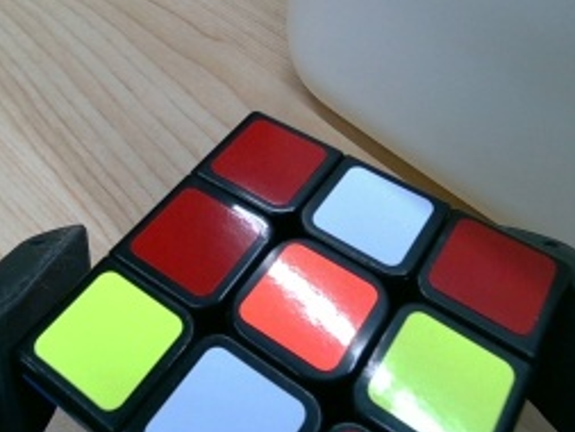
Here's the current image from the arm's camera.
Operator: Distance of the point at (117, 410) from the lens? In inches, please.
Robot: ~2.3 in
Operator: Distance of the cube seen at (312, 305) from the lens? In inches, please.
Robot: ~2.7 in
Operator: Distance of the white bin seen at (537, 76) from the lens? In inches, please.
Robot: ~4.0 in
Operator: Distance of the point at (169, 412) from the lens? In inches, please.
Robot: ~2.3 in
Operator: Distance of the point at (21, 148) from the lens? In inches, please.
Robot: ~6.1 in
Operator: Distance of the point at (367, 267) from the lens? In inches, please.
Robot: ~2.9 in
